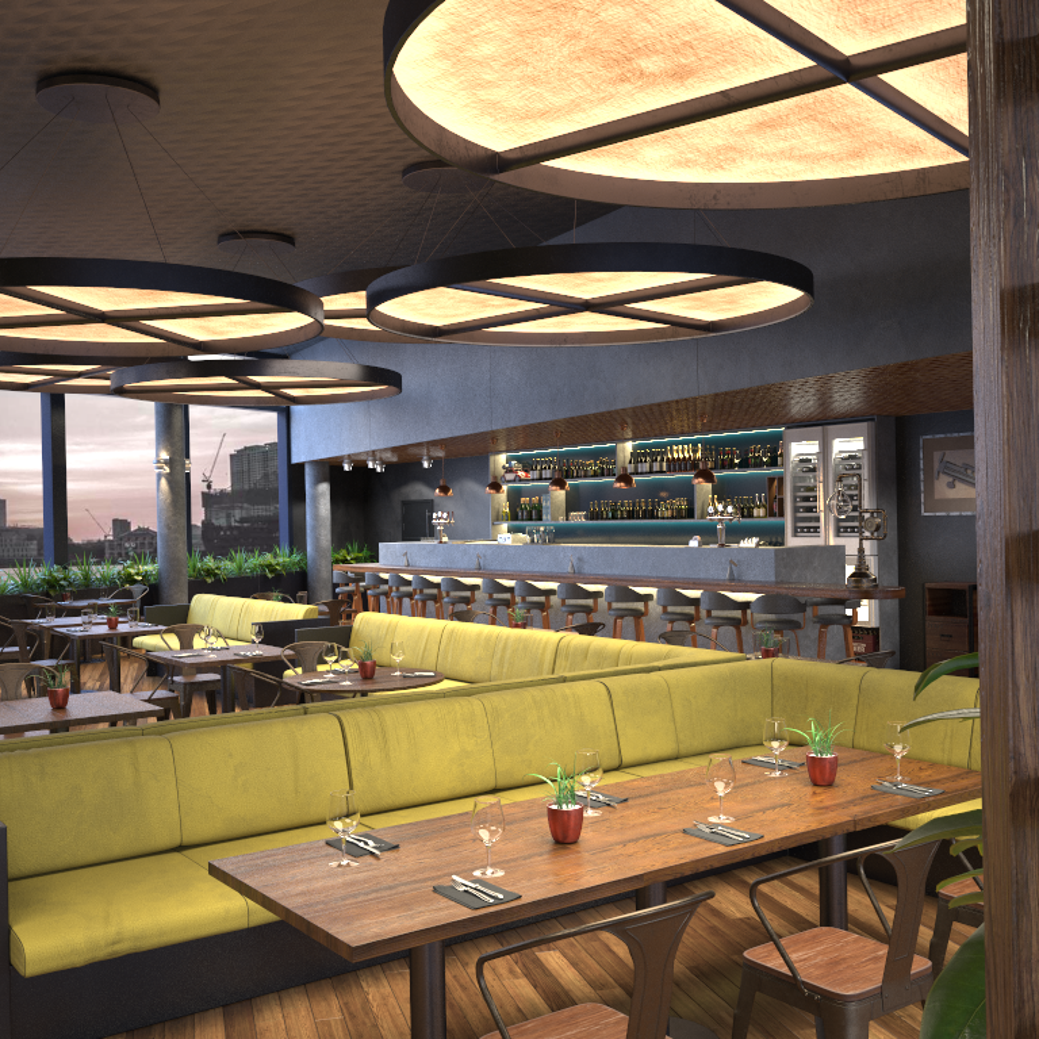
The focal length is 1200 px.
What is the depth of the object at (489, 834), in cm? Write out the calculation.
Edges: (487, 796), (489, 876)
Real span ≈ 22.4 cm
Span in pixels = sqrt((489 - 487)^2 + (876 - 796)^2) = 80 px
Depth = focal length * real span / span in pixels = 1200 * 22.4 / 80 = 336.0 cm
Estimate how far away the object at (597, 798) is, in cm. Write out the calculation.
Edges: (574, 799), (628, 801)
Real span ≈ 18.5 cm
Span in pixels = sqrt((628 - 574)^2 + (801 - 799)^2) = 54 px
Depth = focal length * real span / span in pixels = 1200 * 18.5 / 54 = 411.1 cm
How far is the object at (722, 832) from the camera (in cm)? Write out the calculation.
Edges: (683, 829), (761, 838)
Real span ≈ 24.2 cm
Span in pixels = sqrt((761 - 683)^2 + (838 - 829)^2) = 79 px
Depth = focal length * real span / span in pixels = 1200 * 24.2 / 79 = 367.6 cm
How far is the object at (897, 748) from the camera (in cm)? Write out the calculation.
Edges: (899, 722), (893, 781)
Real span ≈ 21.9 cm
Span in pixels = sqrt((899 - 893)^2 + (781 - 722)^2) = 59 px
Depth = focal length * real span / span in pixels = 1200 * 21.9 / 59 = 445.4 cm
